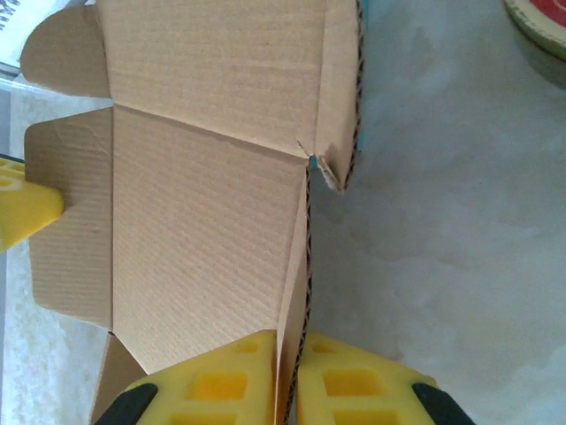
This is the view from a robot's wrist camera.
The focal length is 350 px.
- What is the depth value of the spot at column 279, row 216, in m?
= 0.107
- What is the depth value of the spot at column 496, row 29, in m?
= 0.140
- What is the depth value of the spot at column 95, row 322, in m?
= 0.231
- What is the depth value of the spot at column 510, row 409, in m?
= 0.133
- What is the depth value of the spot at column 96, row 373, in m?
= 0.367
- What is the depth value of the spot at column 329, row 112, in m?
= 0.083
